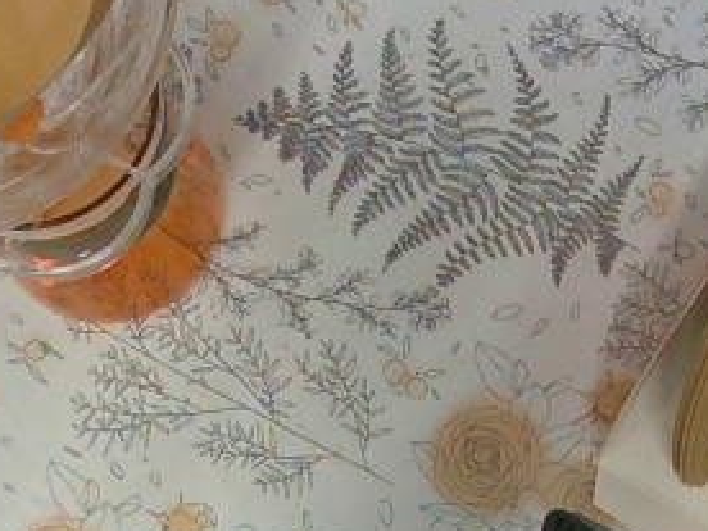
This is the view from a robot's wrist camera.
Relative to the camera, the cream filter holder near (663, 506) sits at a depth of 39 centimetres.
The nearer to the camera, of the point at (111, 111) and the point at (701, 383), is the point at (111, 111).
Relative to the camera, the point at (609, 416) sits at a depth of 39 centimetres.
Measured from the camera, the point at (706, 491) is 39 centimetres away.
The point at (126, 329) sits 39 centimetres from the camera.
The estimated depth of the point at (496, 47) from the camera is 42 centimetres.
